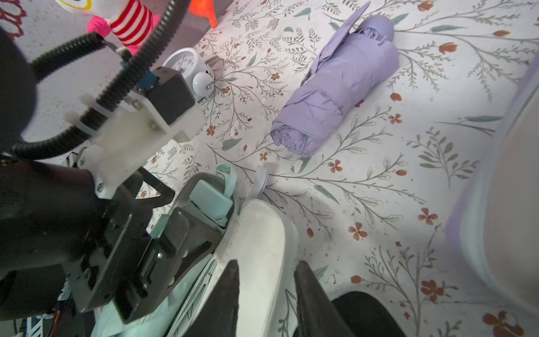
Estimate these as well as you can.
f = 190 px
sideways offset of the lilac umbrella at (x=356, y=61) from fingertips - 0.088 meters right
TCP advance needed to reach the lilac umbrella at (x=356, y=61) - 0.151 meters
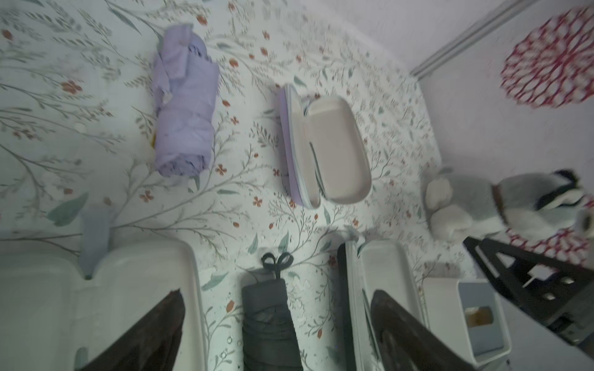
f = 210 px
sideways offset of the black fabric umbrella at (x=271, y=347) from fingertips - 0.012 meters left
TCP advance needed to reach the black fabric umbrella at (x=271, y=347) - 0.056 meters
